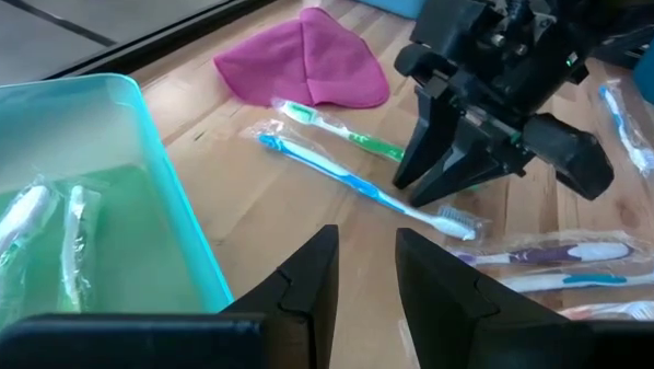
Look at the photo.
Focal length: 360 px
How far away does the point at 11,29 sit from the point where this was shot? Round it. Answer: 204 cm
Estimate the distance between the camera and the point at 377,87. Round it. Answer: 40 cm
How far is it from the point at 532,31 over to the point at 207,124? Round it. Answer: 25 cm
